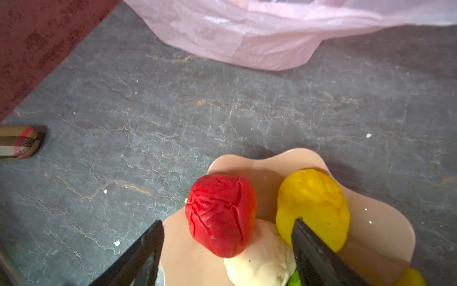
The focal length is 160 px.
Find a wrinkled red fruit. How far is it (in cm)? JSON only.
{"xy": [221, 206], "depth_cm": 13.6}
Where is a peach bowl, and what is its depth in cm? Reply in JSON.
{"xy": [378, 248], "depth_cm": 15.3}
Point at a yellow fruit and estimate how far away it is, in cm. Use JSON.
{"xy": [311, 199], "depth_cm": 14.2}
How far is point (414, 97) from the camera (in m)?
0.247
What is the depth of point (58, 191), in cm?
28.1
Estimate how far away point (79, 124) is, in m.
0.326
